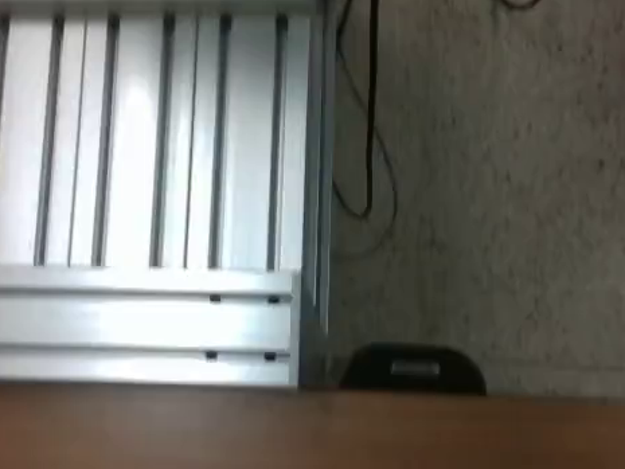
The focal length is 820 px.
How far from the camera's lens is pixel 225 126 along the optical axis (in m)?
0.43

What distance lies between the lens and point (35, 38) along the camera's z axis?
1.445 feet

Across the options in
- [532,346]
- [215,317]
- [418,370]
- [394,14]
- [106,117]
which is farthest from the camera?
[394,14]

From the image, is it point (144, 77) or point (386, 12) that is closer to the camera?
point (144, 77)

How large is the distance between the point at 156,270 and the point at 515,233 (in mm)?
865

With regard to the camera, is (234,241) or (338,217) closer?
(234,241)

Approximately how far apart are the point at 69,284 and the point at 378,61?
917 millimetres

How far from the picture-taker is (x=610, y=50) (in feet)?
4.07

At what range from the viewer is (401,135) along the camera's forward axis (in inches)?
48.32

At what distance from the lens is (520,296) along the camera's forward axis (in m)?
1.18

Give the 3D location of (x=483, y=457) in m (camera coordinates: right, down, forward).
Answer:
(0.092, 0.121, 0.446)

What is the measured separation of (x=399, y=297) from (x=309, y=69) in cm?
77.7

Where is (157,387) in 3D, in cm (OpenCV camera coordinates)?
(-8.8, 8.7, 46.0)

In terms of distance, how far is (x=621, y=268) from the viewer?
1.18 metres

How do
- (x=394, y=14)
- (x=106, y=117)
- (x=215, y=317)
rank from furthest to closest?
(x=394, y=14)
(x=106, y=117)
(x=215, y=317)

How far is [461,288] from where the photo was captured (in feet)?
3.87

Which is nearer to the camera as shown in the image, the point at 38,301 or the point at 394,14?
the point at 38,301

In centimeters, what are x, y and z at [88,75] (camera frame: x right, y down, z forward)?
(-11.9, -8.4, 43.7)

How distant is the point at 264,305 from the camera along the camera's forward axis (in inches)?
16.03

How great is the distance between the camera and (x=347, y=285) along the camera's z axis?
118.4 centimetres

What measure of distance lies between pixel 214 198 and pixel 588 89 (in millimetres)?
943

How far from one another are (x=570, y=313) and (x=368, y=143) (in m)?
0.37

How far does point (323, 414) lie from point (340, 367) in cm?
72.2
